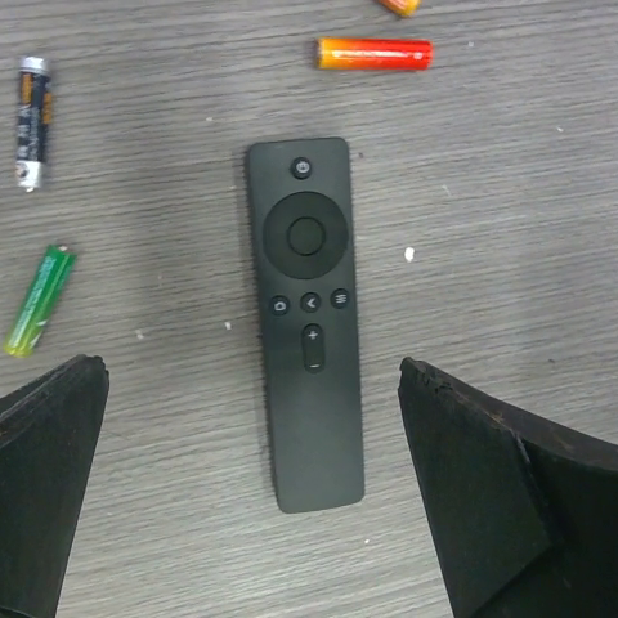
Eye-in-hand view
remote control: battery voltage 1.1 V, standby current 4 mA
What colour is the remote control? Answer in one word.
Black

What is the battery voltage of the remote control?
The remote control's battery voltage is 1.1 V.

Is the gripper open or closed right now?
The gripper is open.

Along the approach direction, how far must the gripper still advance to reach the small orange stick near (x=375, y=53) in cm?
Roughly 10.4 centimetres.

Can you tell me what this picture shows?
A dark remote control lies on a grey wood-grain surface between two black gripper fingers, with several batteries scattered around it.

